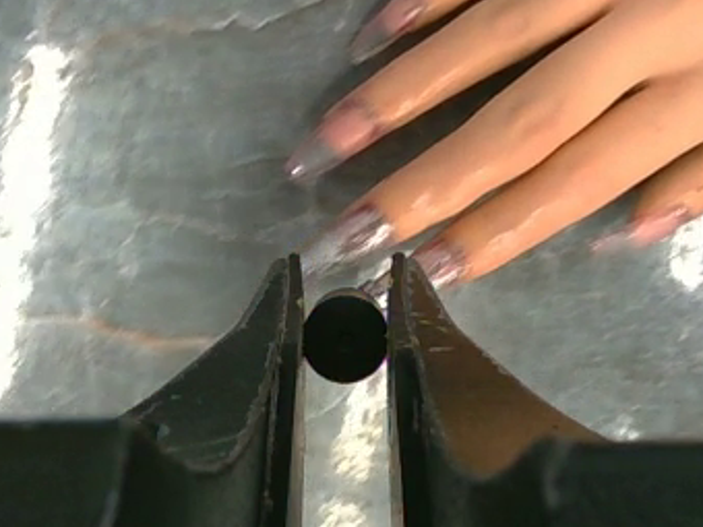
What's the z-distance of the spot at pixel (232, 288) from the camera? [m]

I'd say 0.196 m.

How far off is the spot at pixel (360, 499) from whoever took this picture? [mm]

The spot at pixel (360, 499) sits about 214 mm away.

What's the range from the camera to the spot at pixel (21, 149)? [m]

Close to 0.180 m.

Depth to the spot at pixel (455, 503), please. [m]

The spot at pixel (455, 503) sits about 0.044 m away.

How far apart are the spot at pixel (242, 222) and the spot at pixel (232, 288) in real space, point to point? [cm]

Straight line: 1.6 cm.

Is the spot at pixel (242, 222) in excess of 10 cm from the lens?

yep

